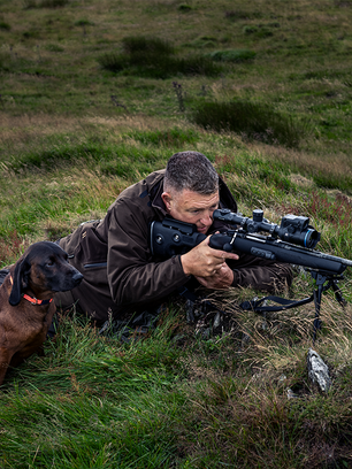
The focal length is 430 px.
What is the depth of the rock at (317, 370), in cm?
260.0
